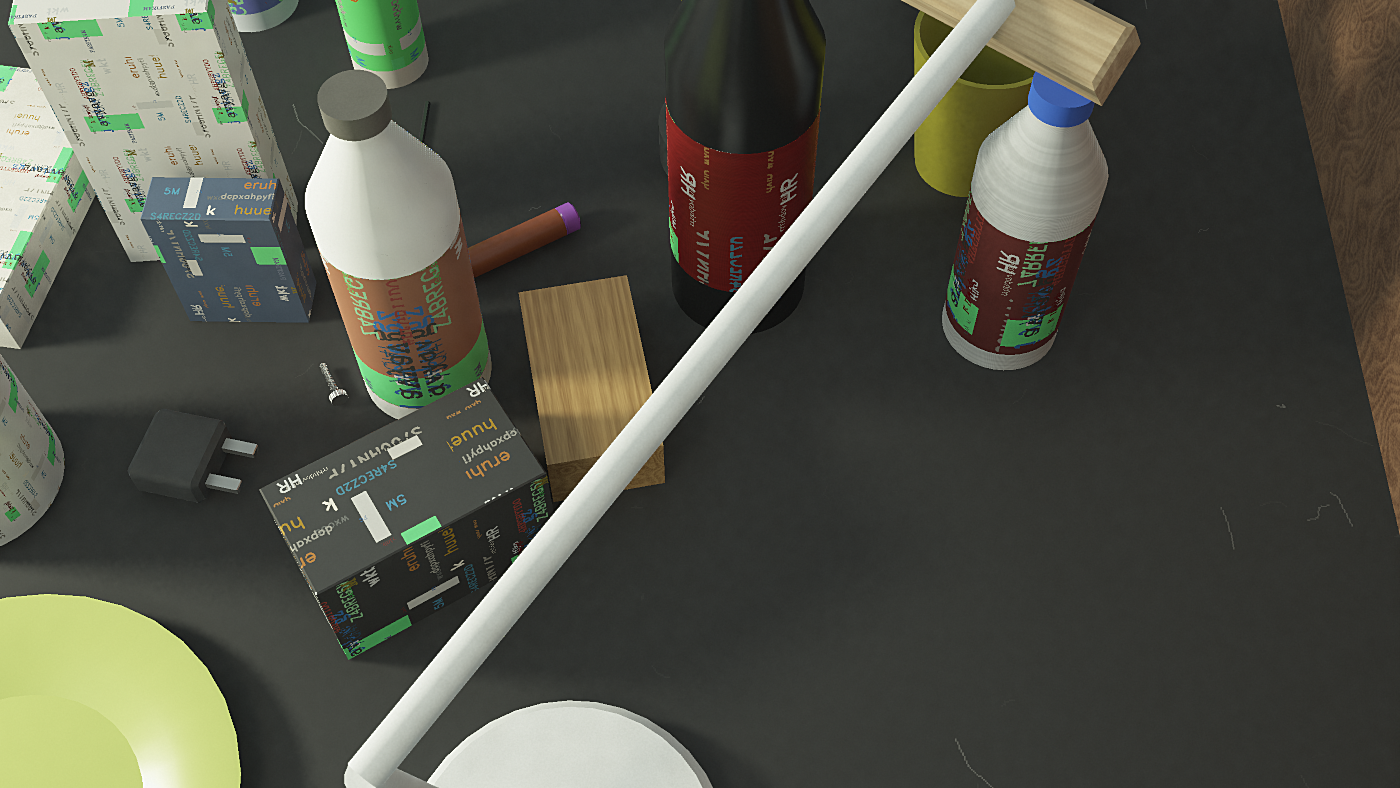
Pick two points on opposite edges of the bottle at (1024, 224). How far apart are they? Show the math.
Physical span ≈ 6.3 cm
Opposite edges: (966, 204), (1086, 245)
Span in pixels = sqrt((1086 - 966)^2 + (245 - 204)^2) = 127 px
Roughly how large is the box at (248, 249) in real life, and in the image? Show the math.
Physical span ≈ 7.6 cm
Opposite edges: (155, 248), (304, 250)
Span in pixels = sqrt((304 - 155)^2 + (250 - 248)^2) = 149 px
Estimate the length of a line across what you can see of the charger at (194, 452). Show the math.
Physical span ≈ 4.5 cm
Opposite edges: (184, 499), (202, 416)
Span in pixels = sqrt((202 - 184)^2 + (499 - 416)^2) = 85 px
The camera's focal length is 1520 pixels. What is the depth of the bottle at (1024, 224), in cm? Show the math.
Depth = focal length * physical span / span in pixels = 1520 * 6.3 / 127 = 75.4 cm
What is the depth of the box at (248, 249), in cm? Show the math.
Depth = focal length * physical span / span in pixels = 1520 * 7.6 / 149 = 77.5 cm
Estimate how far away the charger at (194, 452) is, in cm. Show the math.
Depth = focal length * physical span / span in pixels = 1520 * 4.5 / 85 = 80.5 cm
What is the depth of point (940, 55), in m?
0.515
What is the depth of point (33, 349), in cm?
84.6
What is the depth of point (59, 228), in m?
0.869
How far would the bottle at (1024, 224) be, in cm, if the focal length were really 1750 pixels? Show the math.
Depth = focal length * physical span / span in pixels = 1750 * 6.3 / 127 = 86.8 cm
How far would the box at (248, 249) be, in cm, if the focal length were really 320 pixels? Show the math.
Depth = focal length * physical span / span in pixels = 320 * 7.6 / 149 = 16.3 cm
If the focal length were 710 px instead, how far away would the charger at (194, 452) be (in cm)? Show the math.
Depth = focal length * physical span / span in pixels = 710 * 4.5 / 85 = 37.6 cm
